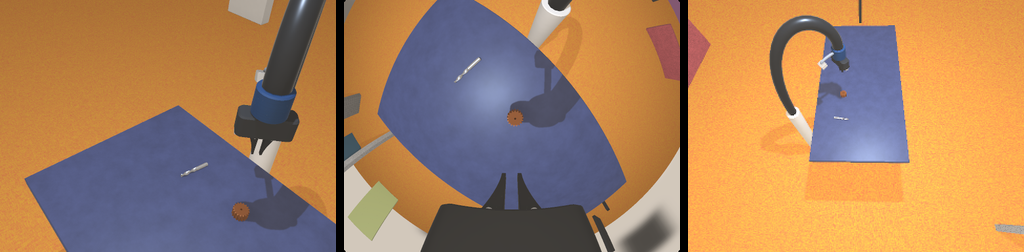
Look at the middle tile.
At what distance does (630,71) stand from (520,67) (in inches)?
61.08

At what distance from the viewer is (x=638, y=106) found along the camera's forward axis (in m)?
1.088

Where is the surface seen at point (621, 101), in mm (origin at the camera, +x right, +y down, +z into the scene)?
(1233, -281, 1079)

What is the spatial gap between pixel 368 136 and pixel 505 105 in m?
2.660

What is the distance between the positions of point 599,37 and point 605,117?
0.852m

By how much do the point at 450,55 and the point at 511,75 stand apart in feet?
0.635

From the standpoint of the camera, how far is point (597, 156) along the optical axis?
42.5cm

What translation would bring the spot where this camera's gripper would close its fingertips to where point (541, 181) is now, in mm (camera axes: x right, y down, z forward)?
(117, 154, 314)

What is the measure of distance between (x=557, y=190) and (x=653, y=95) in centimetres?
206.4

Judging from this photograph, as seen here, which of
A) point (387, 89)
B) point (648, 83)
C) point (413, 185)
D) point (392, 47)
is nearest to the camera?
point (387, 89)

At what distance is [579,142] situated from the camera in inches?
15.91

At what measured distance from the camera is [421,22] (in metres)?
0.258

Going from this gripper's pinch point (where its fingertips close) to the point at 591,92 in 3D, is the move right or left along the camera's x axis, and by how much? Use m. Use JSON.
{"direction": "right", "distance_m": 0.769}

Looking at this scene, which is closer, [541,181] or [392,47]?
[541,181]

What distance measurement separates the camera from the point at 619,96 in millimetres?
1062

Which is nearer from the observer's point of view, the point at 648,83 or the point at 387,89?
the point at 387,89

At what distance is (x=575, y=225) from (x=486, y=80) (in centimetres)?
35.6

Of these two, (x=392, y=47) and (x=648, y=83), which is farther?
(x=648, y=83)

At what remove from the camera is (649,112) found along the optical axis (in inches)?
43.63

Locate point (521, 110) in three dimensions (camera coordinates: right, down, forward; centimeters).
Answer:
(2.8, -4.4, 36.8)

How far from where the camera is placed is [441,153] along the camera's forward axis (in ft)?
1.380

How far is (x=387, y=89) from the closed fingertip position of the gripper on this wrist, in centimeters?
56.6

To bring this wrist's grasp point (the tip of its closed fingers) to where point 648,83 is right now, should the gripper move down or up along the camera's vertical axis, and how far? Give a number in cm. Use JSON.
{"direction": "up", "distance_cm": 63.4}

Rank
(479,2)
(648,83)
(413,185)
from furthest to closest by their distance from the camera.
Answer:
1. (413,185)
2. (648,83)
3. (479,2)

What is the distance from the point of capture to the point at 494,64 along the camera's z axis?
32.4cm

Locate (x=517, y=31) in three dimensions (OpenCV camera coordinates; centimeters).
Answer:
(1.5, -25.8, 29.0)

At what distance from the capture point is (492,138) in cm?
39.7
